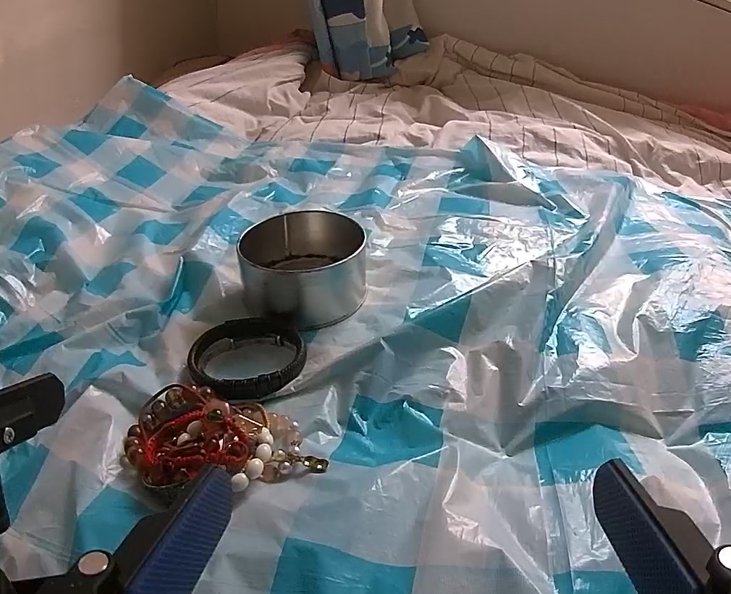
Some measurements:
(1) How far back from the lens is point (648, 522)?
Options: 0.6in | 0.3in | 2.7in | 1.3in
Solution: 2.7in
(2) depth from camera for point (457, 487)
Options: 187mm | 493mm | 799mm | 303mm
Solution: 187mm
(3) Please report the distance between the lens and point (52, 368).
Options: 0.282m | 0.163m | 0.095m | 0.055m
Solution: 0.282m
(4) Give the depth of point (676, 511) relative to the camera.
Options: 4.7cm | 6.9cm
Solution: 6.9cm
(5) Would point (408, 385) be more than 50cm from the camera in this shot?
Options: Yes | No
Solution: No
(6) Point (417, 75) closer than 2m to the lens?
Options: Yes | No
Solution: Yes
